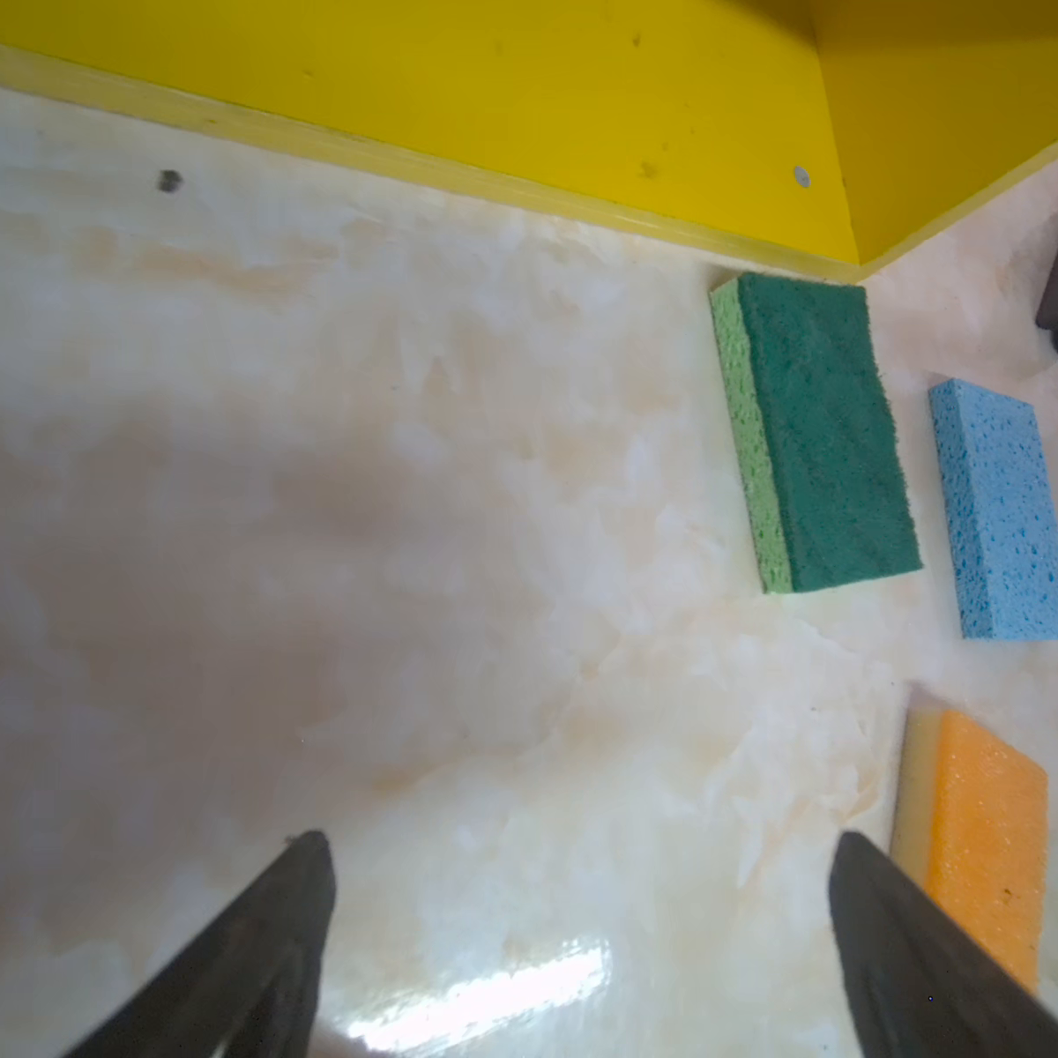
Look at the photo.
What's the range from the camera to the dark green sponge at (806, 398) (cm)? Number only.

22.8

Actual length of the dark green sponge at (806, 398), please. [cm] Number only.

11.3

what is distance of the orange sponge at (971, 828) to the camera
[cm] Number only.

22.8

